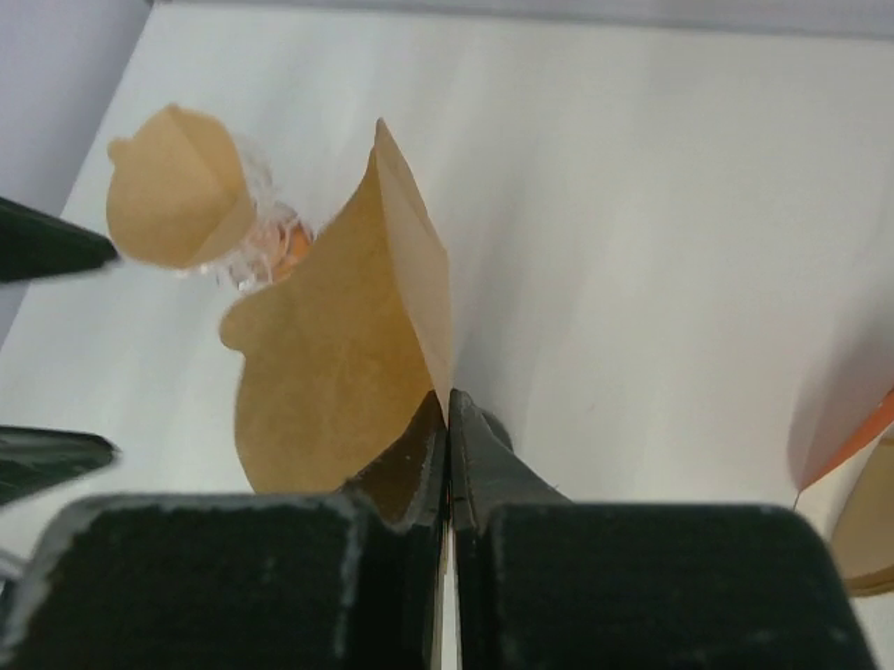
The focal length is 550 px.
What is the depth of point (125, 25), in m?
0.740
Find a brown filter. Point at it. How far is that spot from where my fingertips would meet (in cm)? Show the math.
Where the fingertips would meet: pixel (448, 400), depth ≈ 14.9 cm
Brown filter: pixel (178, 203), depth ≈ 38.5 cm
Forward = object depth - fingertip depth = 38.5 - 14.9 = 23.6 cm
Right of the fingertips ≈ -19.4 cm
Down from the fingertips ≈ -11.3 cm
Total distance = sqrt(forward^2 + right^2 + down^2) = sqrt(23.6^2 + (-19.4)^2 + (-11.3)^2) = 32.6 cm
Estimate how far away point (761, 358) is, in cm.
44.5
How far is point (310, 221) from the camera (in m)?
0.588
